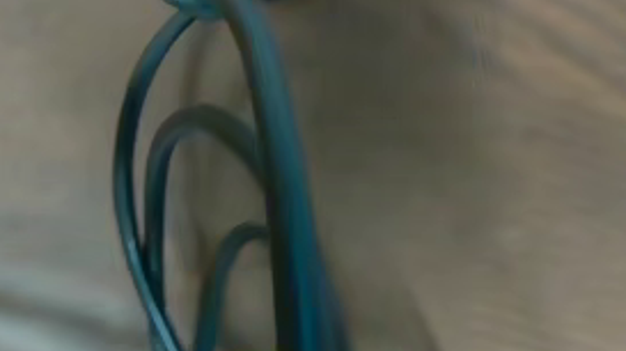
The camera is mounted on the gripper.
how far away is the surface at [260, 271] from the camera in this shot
22.9 cm.
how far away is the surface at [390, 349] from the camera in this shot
23.3 cm.
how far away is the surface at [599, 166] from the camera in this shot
26.0 cm.
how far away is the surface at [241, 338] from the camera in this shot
22.4 cm.
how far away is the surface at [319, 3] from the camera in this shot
24.6 cm.
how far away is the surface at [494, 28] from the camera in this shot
25.8 cm.
